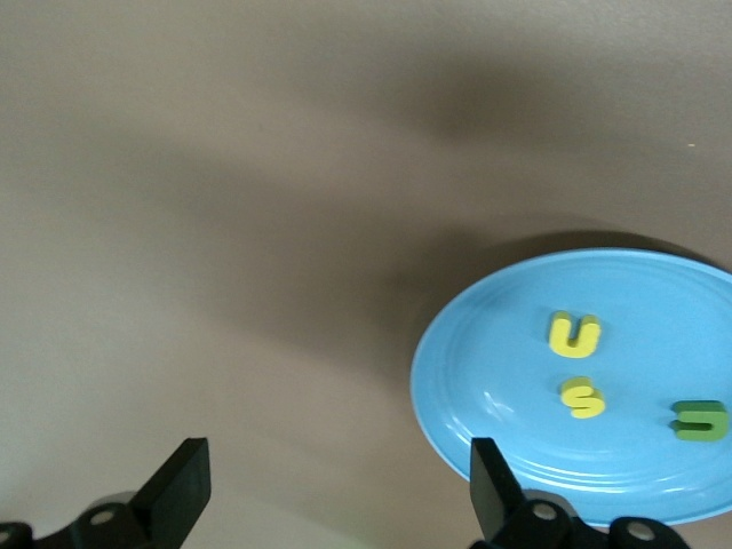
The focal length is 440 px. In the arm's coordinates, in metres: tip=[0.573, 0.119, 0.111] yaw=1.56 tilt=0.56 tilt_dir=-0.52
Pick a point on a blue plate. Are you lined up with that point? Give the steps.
Blue plate: pixel (488, 376)
Going straight down, the gripper lands at: (407, 283)
Gap right in the picture ≈ 0.054 m
Gap up in the picture ≈ -0.054 m
Picture right, in the arm's axes = (cos(yaw), sin(yaw)) = (cos(1.56), sin(1.56)) = (0.011, 1.000)
Picture up, in the arm's axes = (-sin(yaw), cos(yaw)) = (-1.000, 0.011)
Move = gap right * picture right + gap up * picture up = 0.054 * (0.011, 1.000) + (-0.054) * (-1.000, 0.011) = (0.055, 0.053) m
New position = tip + move = (0.573, 0.119) + (0.055, 0.053) = (0.628, 0.172) m
Length of the move = sqrt(0.055^2 + 0.053^2) = 0.076 m
Lined up (within 0.02 m)? 0.076 >= 0.02, so no
